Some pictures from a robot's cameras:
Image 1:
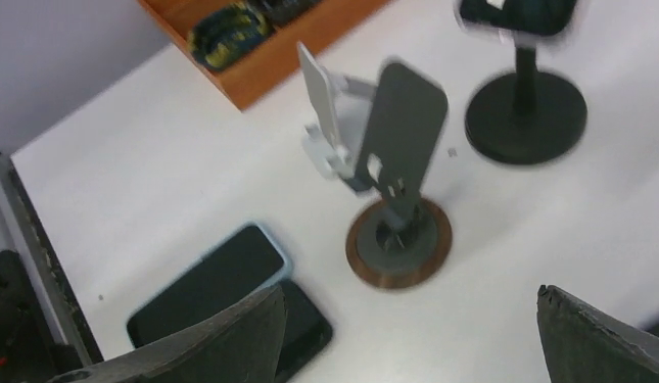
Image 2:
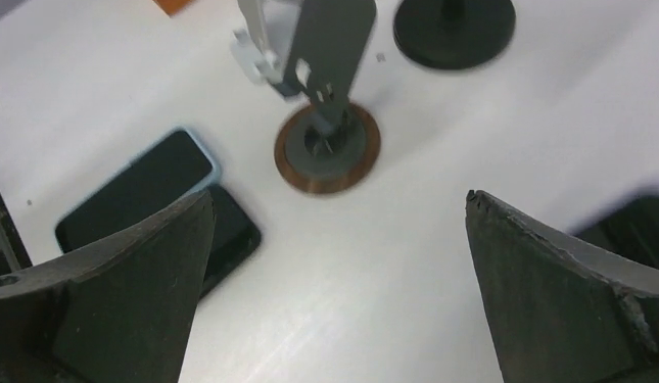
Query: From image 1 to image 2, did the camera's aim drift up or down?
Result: down
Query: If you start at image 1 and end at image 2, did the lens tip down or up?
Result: down
